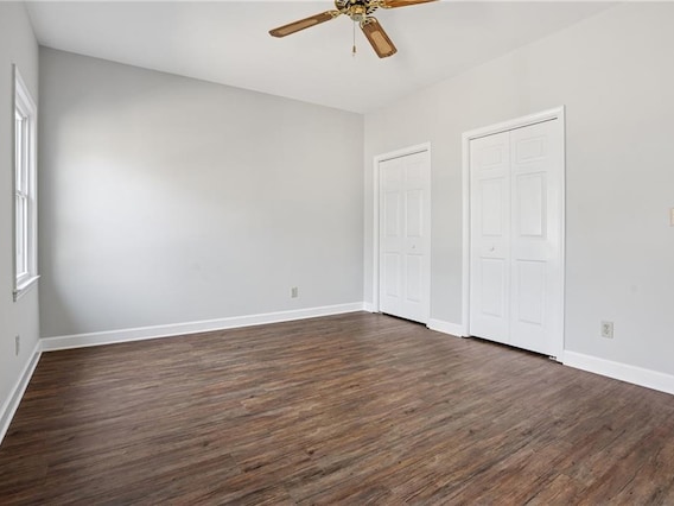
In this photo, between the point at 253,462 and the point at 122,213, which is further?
the point at 122,213

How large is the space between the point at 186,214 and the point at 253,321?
143 centimetres

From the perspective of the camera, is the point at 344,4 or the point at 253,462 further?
the point at 344,4

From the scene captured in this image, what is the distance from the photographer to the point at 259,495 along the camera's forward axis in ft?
5.03

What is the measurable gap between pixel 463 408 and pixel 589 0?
2957mm

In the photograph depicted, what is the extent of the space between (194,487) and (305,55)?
136 inches

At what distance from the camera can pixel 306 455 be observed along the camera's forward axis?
1818mm

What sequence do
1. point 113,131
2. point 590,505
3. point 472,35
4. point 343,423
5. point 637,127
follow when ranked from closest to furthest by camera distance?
point 590,505 → point 343,423 → point 637,127 → point 472,35 → point 113,131

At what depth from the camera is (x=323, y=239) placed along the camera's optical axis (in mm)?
5065

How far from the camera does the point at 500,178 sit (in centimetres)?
362

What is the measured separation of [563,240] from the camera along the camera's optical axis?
10.2 feet

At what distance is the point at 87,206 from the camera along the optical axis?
12.0 ft

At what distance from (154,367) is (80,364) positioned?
65 cm

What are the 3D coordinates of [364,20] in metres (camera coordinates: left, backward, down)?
(-0.18, -2.42, -1.48)

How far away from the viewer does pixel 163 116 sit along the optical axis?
396 centimetres

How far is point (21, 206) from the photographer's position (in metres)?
3.06

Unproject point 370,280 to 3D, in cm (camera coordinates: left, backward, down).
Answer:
(-48, -531, 39)

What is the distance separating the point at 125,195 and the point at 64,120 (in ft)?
2.66

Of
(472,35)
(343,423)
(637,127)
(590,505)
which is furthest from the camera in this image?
(472,35)

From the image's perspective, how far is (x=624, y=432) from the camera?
2.02m

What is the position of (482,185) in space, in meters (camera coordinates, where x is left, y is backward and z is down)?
(-1.46, -3.79, -0.67)

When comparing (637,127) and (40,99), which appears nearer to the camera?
(637,127)

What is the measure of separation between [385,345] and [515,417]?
159 cm
